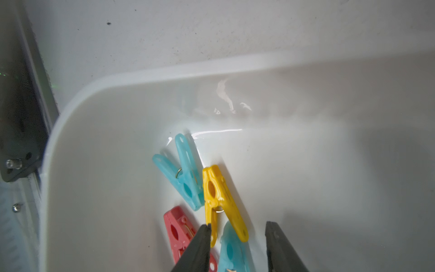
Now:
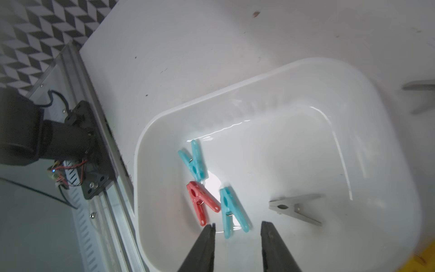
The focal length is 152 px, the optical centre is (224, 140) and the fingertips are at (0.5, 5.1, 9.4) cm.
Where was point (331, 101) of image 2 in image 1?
out of view
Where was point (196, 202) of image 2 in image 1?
[178, 249]
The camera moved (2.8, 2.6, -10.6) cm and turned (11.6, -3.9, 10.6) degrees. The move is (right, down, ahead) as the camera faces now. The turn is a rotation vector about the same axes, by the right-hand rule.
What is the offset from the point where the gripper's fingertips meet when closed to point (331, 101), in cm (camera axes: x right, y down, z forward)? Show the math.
In image 1: out of view, so can't triangulate
Depth ≈ 16.5 cm
Right of the camera ≈ 11.6 cm
Down from the camera ≈ -3.9 cm
Offset = (right, down, depth) - fingertips = (11.6, -3.9, 16.5) - (0.5, 5.1, 9.4) = (11.1, -9.0, 7.1) cm
Between the fingers? no
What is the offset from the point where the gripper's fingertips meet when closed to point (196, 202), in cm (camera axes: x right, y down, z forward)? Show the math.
In image 1: (178, 249)
Lens distortion: small
Corrected for the turn = (178, 249) rotated by (-11.6, 3.9, -10.6) degrees = (209, 309)
Parallax in y = 309 - 202 = 107 px
Pixels from centre = 309 - 140 = 169 px
Depth = (focal length × move down - pixels from centre × move ahead) / parallax = (152 × 2.6 - 169 × (-10.6)) / 107 = (395.2 - (-1791.4)) / 107 = 2186.6 / 107 = 20.4 cm
Right of the camera ≈ -3.7 cm
Down from the camera ≈ 7.7 cm
Offset = (right, down, depth) - fingertips = (-3.7, 7.7, 20.4) - (0.5, 5.1, 9.4) = (-4.2, 2.6, 11.0) cm
Between the fingers? no
